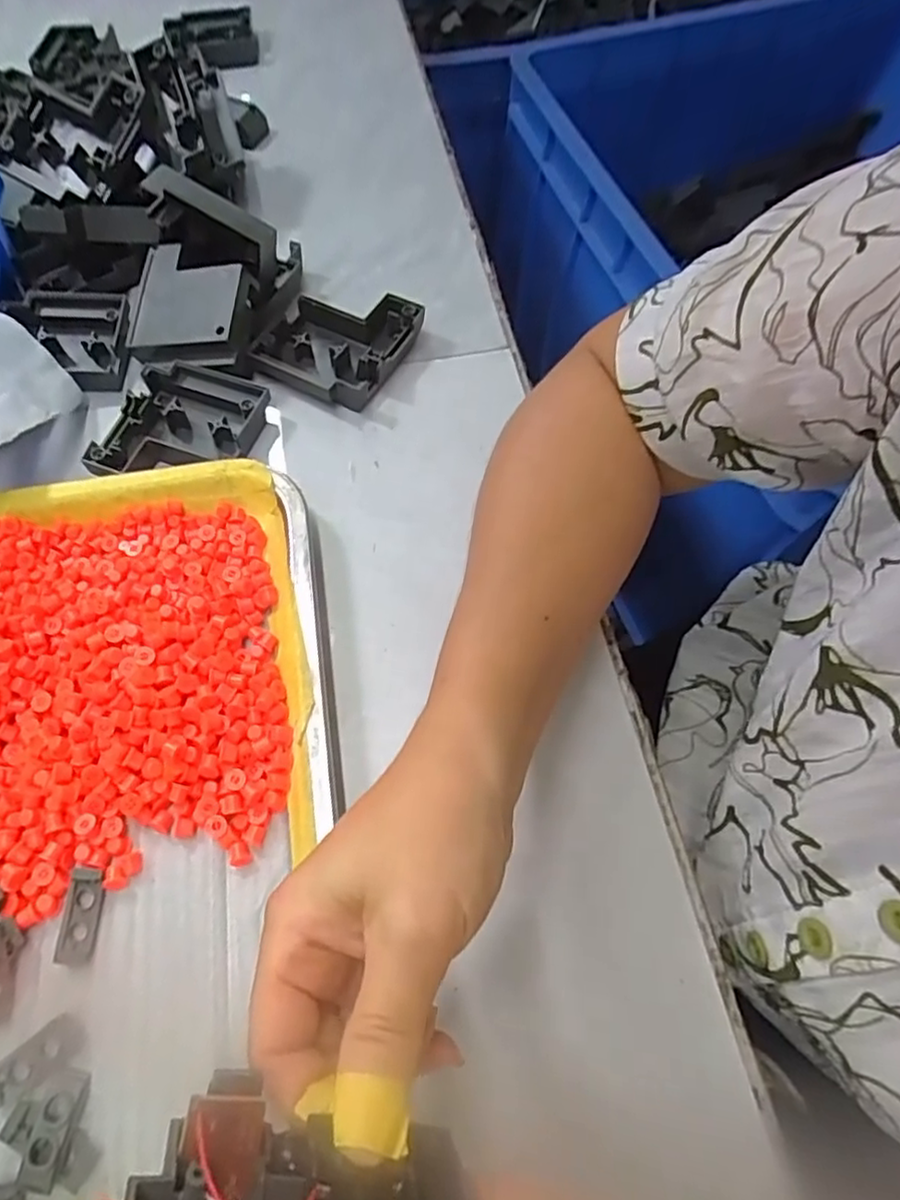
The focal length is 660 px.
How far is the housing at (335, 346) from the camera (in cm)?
39.1
